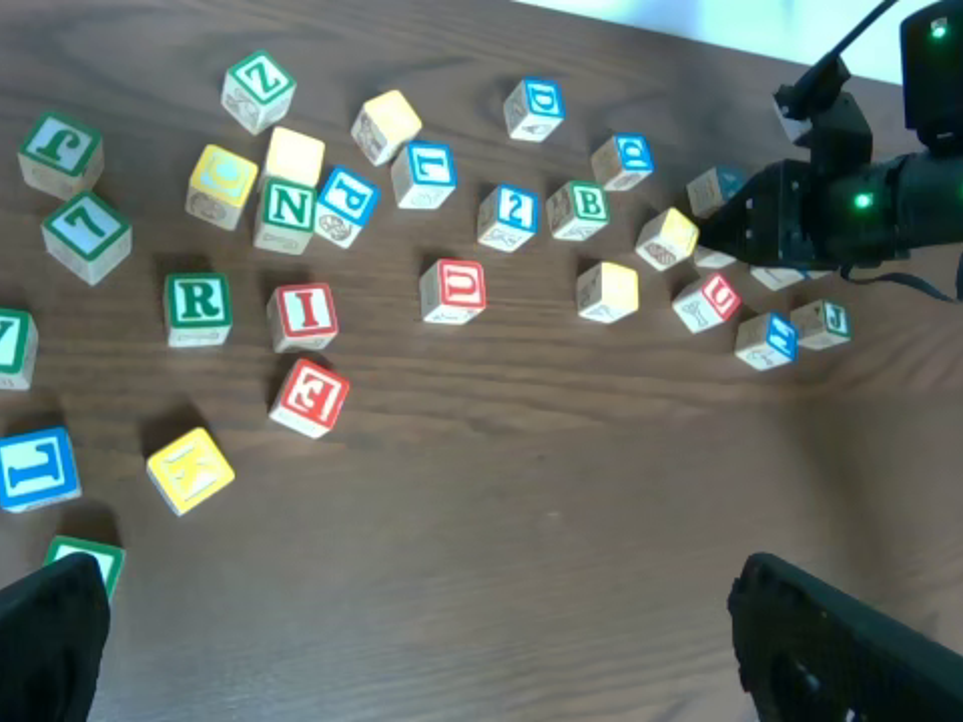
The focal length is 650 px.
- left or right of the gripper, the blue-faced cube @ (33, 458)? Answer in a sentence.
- Relative to the gripper, the blue-faced cube @ (33, 458) is on the left.
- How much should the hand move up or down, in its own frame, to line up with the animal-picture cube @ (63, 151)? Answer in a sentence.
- In the wrist camera image, the vertical offset of the animal-picture cube @ (63, 151) from the gripper's pointing line is 2.4 centimetres up.
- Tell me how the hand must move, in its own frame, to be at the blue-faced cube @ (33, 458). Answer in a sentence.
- Measured from the fingertips in the gripper's frame, the blue-faced cube @ (33, 458) lies 16.6 centimetres left, 9.1 centimetres down and 16.5 centimetres forward.
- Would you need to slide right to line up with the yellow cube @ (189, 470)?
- Nope.
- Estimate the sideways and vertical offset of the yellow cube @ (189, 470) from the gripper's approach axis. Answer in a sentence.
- Aligning the claw with the yellow cube @ (189, 470) in the gripper's frame takes 10.6 centimetres left and 10.9 centimetres down.
